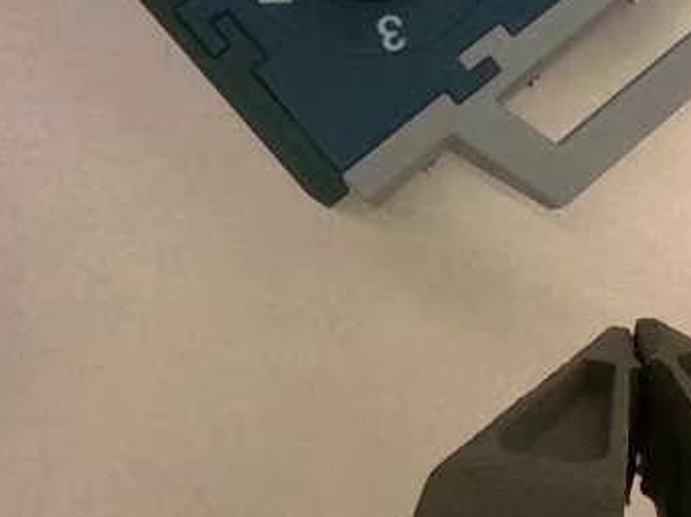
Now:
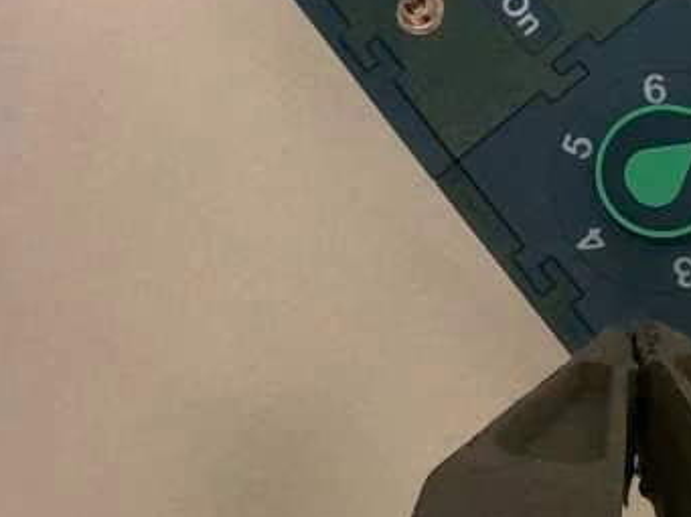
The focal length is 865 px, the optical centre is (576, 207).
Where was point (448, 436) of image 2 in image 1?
[107, 279]
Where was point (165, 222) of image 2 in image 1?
out of view
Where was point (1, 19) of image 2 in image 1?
out of view
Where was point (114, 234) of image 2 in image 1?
out of view
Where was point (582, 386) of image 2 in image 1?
on the gripper
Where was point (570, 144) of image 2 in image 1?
out of view
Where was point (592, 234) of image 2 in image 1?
out of view
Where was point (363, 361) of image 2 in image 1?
out of view
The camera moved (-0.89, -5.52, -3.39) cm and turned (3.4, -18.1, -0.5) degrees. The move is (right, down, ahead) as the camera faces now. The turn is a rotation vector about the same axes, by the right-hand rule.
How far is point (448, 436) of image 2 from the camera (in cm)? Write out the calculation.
Same point in image 1: (107, 279)
Lens distortion: small
With the camera's turn undone = (107, 279) rotated by (-3.4, 18.1, 0.5) degrees = (415, 318)
Shift in y = 318 - 436 = -118 px
Pixels from centre = 318 - 207 = 111 px
Depth = (focal length * move down - pixels from centre * move ahead) / shift = (865 * (-5.52) - 111 * (-3.39)) / (-118) = (-4774.8 - (-376.29)) / (-118) = -4398.51 / (-118) = 37.3 cm
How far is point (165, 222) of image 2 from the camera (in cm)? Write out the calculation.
Same point in image 1: out of view, so can't triangulate
Depth ≈ 39.7 cm
